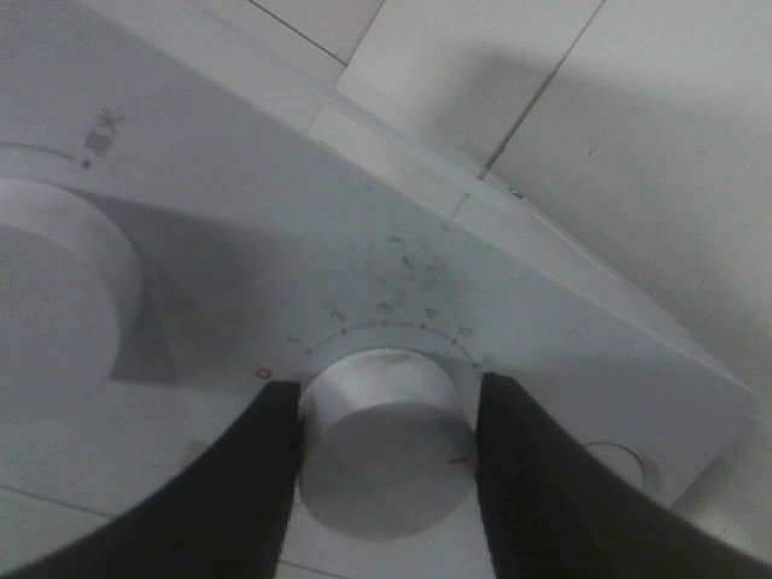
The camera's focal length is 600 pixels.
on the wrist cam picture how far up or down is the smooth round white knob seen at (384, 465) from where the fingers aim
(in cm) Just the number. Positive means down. 0.3
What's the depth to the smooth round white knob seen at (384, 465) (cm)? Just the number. 11.3
